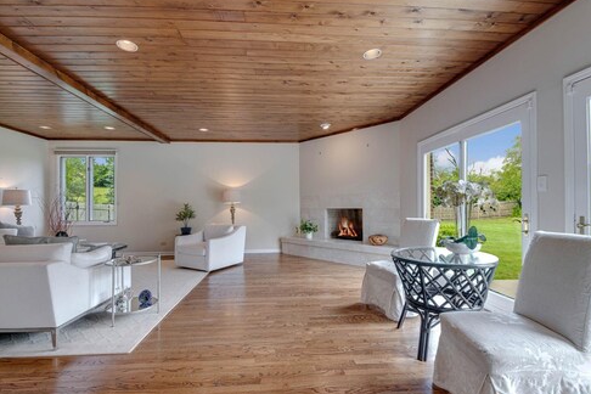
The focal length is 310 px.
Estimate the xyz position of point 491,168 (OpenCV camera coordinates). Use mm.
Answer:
(2023, -291, 3191)

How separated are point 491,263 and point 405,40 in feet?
6.69

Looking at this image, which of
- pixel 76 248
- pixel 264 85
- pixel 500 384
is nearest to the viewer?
pixel 500 384

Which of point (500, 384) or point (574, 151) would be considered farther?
point (574, 151)

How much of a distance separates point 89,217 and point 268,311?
5435mm

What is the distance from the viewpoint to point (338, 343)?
240 centimetres

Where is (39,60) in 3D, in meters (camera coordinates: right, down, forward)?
(-2.54, -1.36, 3.03)

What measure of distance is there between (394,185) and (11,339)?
5.06 meters

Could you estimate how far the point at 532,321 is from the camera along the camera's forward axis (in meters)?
1.63

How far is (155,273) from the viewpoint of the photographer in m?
4.73

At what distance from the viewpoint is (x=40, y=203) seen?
6202mm

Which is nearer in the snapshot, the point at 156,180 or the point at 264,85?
the point at 264,85

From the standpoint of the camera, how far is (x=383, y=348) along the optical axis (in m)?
2.33

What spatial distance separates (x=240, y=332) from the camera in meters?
2.60

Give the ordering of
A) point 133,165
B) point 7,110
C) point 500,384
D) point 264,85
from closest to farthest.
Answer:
1. point 500,384
2. point 264,85
3. point 7,110
4. point 133,165

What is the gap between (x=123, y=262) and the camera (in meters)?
2.85

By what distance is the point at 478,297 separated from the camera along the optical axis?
214cm

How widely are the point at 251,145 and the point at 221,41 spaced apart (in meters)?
4.10

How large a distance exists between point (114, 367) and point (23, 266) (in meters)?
1.02

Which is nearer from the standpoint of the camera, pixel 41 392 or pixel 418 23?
pixel 41 392

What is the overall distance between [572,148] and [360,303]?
7.48 feet

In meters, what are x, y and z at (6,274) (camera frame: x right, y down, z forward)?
(-2.11, 0.57, 2.19)

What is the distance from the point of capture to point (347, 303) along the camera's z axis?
3.35 metres
